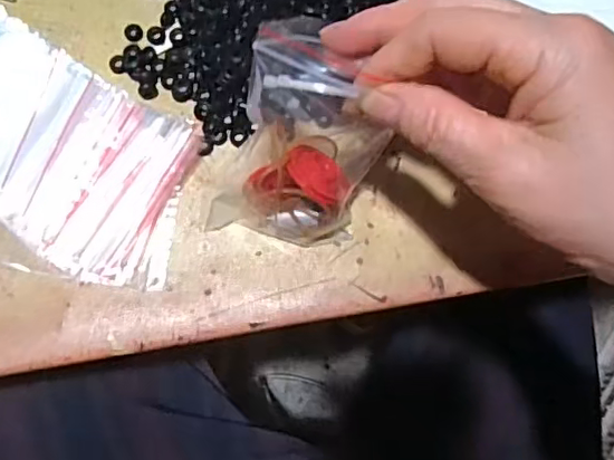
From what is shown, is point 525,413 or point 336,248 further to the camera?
point 525,413

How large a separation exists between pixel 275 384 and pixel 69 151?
29.50 inches

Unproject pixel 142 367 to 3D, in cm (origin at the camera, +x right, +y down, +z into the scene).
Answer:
(-10.8, 8.6, 42.3)

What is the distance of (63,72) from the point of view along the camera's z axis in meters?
0.322

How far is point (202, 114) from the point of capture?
32.8cm

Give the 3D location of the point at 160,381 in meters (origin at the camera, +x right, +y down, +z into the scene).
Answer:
(-0.098, 0.096, 0.430)

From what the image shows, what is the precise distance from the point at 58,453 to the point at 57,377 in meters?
0.043

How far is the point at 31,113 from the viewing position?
31.6 centimetres

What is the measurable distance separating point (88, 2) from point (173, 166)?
10.6 cm

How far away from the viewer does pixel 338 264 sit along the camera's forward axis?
324mm

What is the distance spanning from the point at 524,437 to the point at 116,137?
0.359 meters

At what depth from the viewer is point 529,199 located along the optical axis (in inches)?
8.33

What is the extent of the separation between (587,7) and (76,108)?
0.886 feet

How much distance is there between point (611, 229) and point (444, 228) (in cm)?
12.8

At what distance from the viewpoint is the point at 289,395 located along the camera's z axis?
101.2 cm

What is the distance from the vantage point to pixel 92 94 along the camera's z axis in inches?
12.66

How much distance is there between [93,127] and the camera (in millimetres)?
317

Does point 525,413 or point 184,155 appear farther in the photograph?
point 525,413

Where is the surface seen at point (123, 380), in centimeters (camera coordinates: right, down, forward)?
(-11.8, 9.2, 41.4)

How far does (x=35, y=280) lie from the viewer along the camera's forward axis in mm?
308
